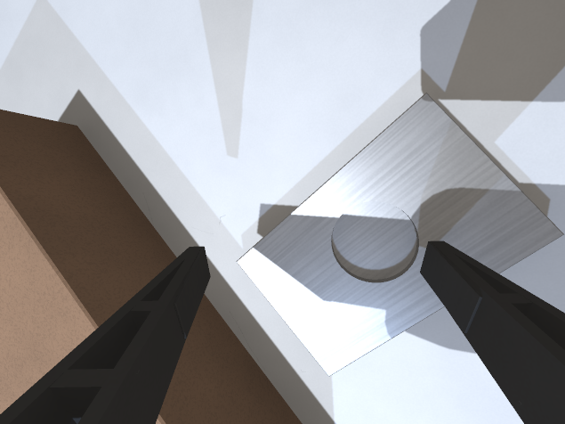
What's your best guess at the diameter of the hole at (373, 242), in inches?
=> 1.4
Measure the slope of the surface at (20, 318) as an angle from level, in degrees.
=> 0
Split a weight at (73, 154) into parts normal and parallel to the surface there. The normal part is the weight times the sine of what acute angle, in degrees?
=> 0
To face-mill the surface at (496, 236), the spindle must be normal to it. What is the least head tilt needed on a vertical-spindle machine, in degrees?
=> 0
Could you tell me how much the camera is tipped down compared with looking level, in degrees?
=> 73
